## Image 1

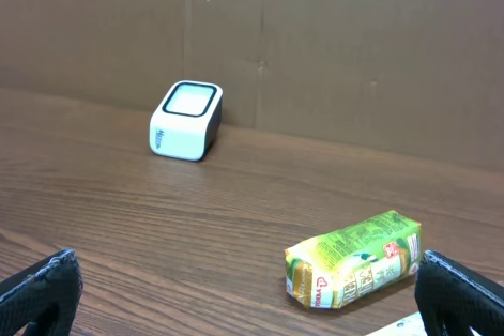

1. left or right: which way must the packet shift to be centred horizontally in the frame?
left
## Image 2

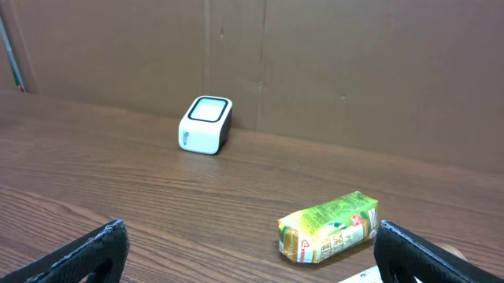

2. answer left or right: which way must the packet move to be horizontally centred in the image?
left
